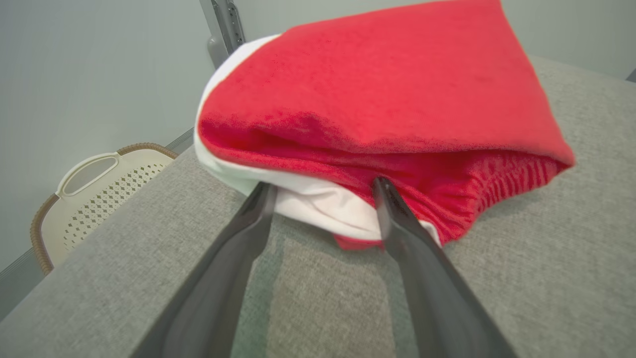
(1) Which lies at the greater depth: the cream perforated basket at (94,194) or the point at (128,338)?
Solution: The cream perforated basket at (94,194)
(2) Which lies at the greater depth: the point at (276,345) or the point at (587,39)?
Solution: The point at (587,39)
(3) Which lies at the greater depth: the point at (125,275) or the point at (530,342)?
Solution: The point at (125,275)
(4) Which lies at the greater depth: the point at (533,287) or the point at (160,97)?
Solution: The point at (160,97)
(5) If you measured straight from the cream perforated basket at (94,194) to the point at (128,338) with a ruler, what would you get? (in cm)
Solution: Approx. 50.7 centimeters
